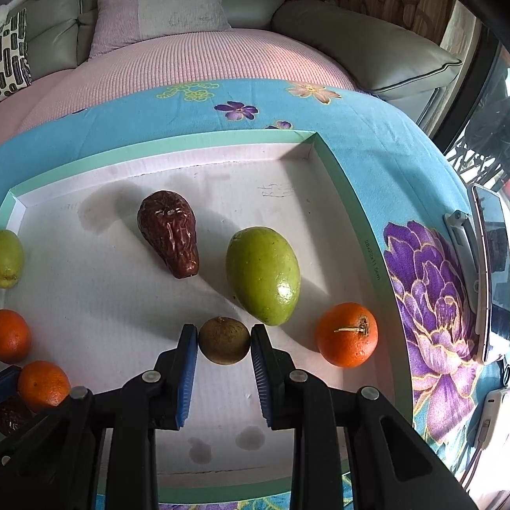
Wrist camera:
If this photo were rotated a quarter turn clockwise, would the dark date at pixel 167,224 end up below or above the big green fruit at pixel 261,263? above
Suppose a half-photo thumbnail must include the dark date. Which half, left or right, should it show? left
